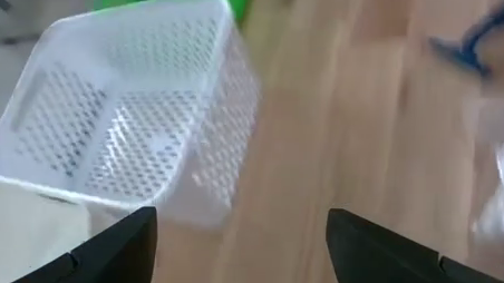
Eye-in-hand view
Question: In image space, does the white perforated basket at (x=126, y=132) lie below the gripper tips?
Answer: no

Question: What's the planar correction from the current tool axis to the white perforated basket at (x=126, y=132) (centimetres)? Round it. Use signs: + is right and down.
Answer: (-9, 3)

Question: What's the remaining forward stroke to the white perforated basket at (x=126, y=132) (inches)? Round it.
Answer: 9

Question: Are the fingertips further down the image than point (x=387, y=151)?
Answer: yes

